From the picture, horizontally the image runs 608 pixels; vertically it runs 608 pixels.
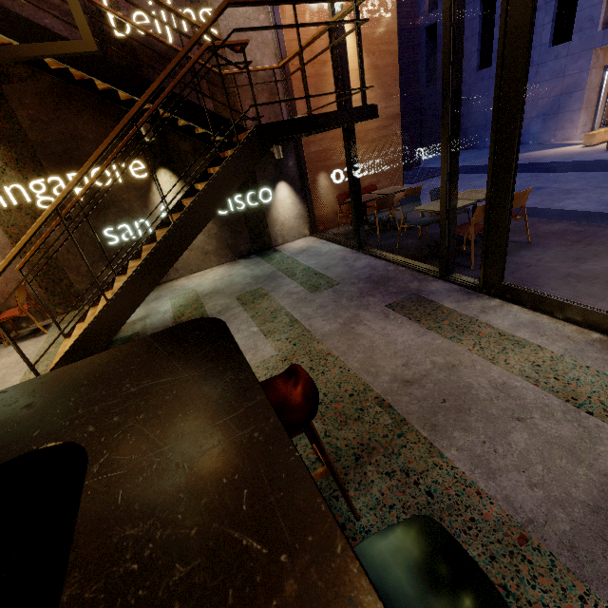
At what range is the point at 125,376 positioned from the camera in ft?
4.66

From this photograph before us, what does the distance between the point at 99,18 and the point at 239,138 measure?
2979mm

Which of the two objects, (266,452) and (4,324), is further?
(4,324)

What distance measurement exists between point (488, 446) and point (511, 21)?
3.38 m

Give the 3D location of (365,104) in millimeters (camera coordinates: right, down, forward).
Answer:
(849, -2770, 4211)

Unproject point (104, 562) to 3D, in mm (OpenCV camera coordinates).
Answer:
(-480, 624, 732)

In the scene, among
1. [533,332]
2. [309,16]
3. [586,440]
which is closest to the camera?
[586,440]

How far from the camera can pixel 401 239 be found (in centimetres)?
598

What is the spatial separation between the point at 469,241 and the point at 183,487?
563cm

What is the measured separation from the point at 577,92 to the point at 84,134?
21.1 metres

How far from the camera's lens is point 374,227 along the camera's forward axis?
7090 millimetres

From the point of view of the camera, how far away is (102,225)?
5.62 metres

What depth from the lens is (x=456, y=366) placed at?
2.73 m

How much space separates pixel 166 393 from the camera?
4.11 ft

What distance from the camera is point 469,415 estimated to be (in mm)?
2264

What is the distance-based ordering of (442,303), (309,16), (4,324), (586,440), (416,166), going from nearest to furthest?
1. (586,440)
2. (442,303)
3. (4,324)
4. (309,16)
5. (416,166)

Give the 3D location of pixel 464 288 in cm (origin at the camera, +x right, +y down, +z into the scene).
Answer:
(205, -20, 390)

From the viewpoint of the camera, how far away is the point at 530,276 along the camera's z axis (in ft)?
12.6

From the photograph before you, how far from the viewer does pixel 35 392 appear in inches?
57.0

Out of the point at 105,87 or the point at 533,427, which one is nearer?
the point at 533,427

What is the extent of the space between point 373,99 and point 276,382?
25.3 feet

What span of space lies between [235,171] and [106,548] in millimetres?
3603

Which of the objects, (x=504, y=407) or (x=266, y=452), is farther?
(x=504, y=407)
